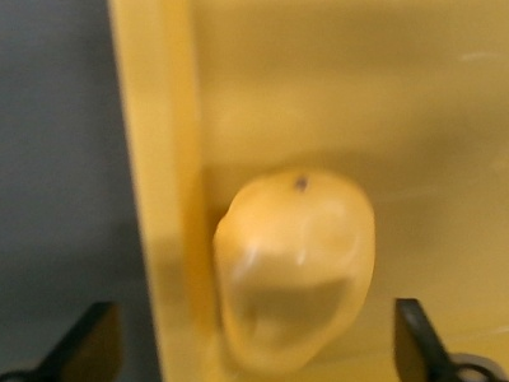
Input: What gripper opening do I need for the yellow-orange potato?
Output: Approximately 2.6 in
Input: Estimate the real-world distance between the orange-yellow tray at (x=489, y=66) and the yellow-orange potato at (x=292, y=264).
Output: Approximately 4.8 in
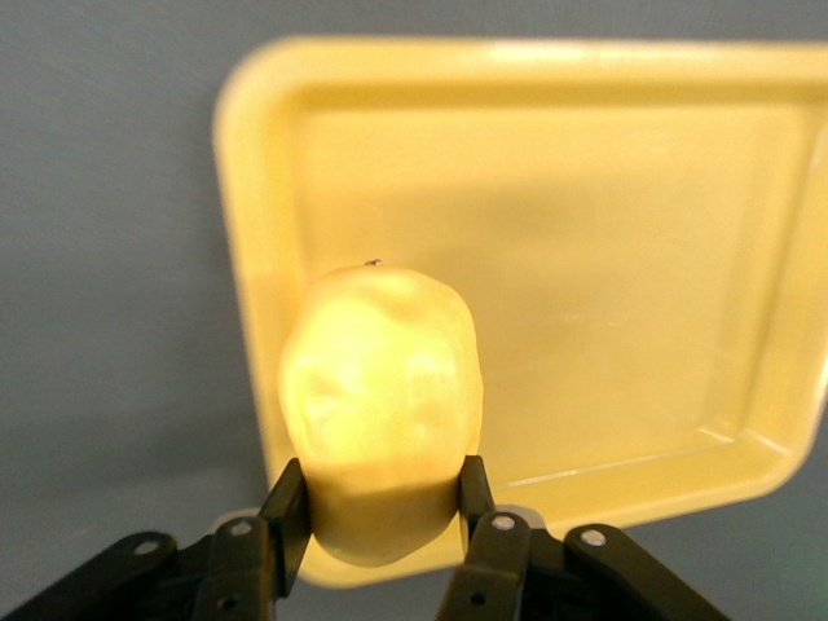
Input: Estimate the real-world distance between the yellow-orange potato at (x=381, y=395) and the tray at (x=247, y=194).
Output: Approximately 4.5 in
